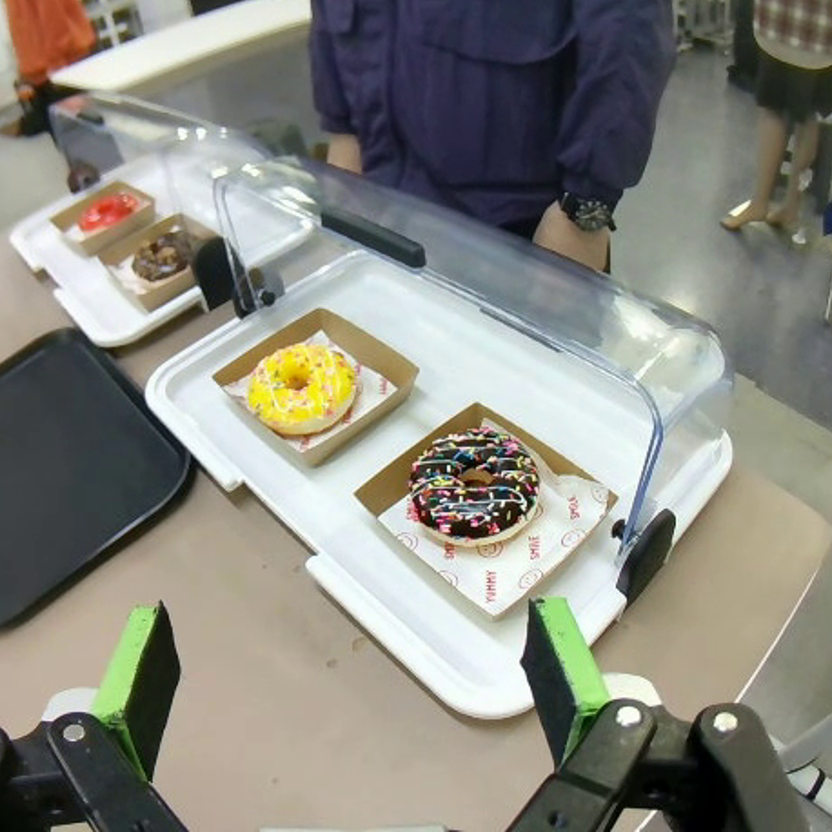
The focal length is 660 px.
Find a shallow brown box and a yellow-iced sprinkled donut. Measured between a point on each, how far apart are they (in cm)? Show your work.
Shallow brown box: at (376, 355), depth ~ 58.9 cm
Yellow-iced sprinkled donut: at (304, 386), depth ~ 56.7 cm
Difference across the image ~ 6.9 cm
Depth difference = 58.9 - 56.7 = 2.2 cm
Straight-line distance = sqrt(difference across the image**2 + depth difference**2) = sqrt(6.9**2 + 2.2**2) = 7.2 cm
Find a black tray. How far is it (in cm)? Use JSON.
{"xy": [40, 467], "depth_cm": 57.0}
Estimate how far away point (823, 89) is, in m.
1.733
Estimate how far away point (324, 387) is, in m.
0.545
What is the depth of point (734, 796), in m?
0.078
